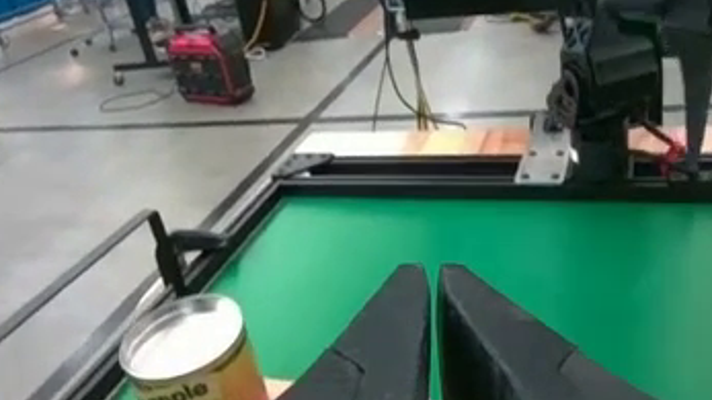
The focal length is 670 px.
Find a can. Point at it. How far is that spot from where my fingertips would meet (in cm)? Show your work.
Where the fingertips would meet: at (432, 292), depth ≈ 11.0 cm
Can: at (189, 366), depth ≈ 33.9 cm
Ahead = object depth - fingertip depth = 33.9 - 11.0 = 22.9 cm
Right of the fingertips ≈ -10.3 cm
Down from the fingertips ≈ 7.8 cm
Total distance = sqrt(ahead^2 + right^2 + down^2) = sqrt(22.9^2 + (-10.3)^2 + 7.8^2) = 26.3 cm
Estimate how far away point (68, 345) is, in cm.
210.9
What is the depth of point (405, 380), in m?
0.066
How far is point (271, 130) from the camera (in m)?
3.406
